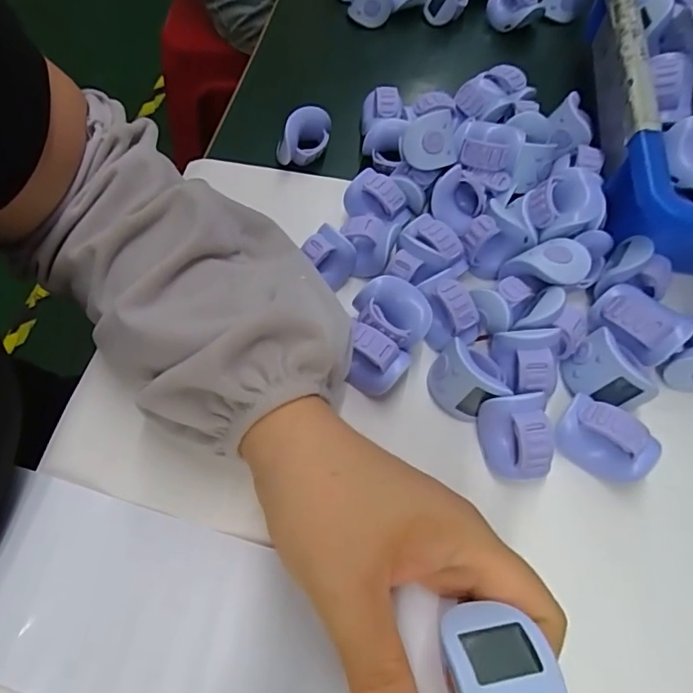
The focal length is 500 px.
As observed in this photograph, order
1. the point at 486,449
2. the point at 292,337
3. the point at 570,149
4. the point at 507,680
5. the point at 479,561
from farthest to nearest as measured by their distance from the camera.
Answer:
the point at 570,149
the point at 486,449
the point at 292,337
the point at 479,561
the point at 507,680

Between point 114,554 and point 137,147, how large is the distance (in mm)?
203

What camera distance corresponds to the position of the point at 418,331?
0.267 m

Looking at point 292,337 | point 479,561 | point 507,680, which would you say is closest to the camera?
point 507,680

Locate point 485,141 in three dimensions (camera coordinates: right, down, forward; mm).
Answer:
(79, -121, 305)

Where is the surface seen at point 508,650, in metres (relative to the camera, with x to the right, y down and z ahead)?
(0.044, 0.086, 0.153)

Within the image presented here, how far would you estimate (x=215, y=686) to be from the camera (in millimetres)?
200

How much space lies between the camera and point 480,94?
343 mm

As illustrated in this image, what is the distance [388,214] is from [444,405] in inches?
4.73

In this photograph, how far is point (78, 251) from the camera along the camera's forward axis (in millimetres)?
227

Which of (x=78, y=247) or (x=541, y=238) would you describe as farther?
(x=541, y=238)

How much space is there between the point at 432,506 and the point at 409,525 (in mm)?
11

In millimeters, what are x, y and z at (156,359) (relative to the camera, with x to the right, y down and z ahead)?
(-87, 6, 214)

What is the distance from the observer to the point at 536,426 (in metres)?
0.240

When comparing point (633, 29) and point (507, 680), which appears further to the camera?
point (633, 29)

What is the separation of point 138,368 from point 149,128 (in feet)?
0.435

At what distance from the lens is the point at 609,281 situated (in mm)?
285

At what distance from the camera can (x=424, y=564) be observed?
173mm

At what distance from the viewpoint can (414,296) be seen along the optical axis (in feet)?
0.884

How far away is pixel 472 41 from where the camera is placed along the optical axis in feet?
1.424

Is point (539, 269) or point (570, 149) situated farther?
point (570, 149)

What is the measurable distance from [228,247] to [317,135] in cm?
15.3

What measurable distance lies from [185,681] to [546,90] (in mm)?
477
